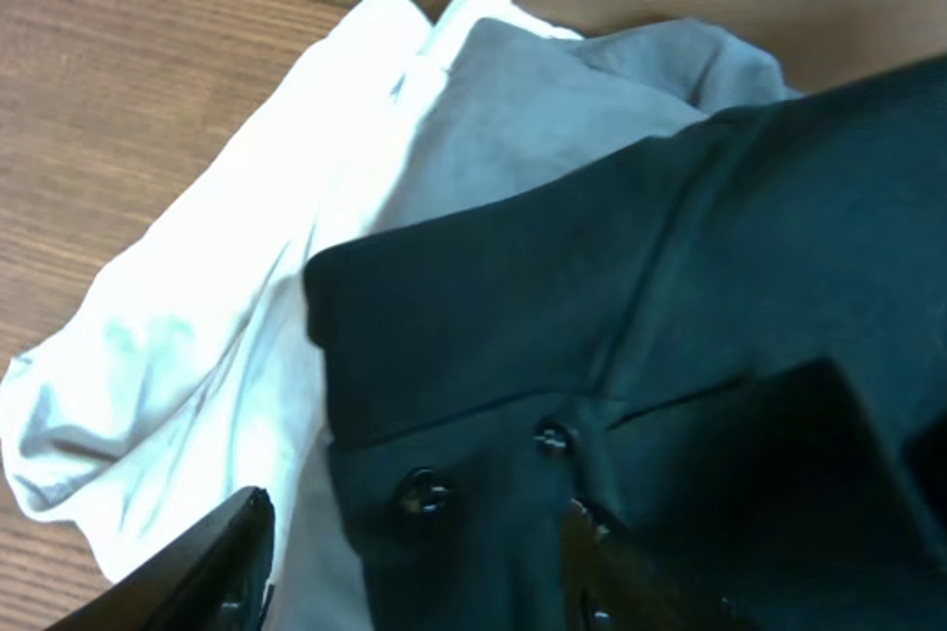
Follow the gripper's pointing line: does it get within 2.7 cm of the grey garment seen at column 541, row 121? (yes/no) no
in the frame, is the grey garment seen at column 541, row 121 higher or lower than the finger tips higher
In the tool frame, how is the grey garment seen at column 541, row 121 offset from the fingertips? right by 4.2 cm, then up by 4.6 cm, then forward by 13.6 cm
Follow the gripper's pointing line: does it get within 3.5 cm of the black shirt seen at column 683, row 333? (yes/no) no
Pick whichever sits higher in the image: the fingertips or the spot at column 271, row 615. the fingertips
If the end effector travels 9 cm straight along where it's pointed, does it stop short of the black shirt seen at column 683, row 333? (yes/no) no
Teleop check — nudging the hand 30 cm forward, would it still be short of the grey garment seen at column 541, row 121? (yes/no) no
